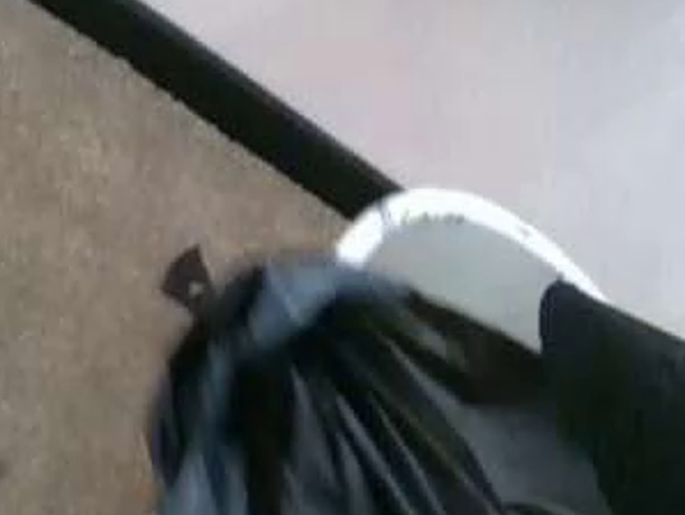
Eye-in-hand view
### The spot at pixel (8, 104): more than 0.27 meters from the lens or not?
Yes.

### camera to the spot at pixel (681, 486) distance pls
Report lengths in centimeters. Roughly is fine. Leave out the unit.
10

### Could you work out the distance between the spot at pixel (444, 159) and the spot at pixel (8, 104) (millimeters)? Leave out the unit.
376

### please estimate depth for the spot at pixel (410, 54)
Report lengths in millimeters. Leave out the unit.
630

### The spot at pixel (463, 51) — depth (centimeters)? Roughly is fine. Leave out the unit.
63

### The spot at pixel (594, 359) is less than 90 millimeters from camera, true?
No.

